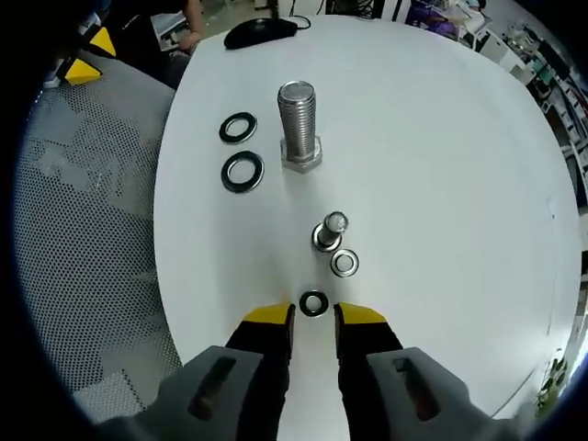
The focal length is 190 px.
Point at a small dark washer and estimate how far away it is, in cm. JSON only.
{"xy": [313, 302], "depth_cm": 12.2}
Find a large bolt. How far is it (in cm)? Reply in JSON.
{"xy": [299, 124], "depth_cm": 9.4}
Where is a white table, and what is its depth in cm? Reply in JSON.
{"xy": [441, 138], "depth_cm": 14.6}
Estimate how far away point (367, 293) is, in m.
0.122
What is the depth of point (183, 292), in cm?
12.5
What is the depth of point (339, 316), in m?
0.091
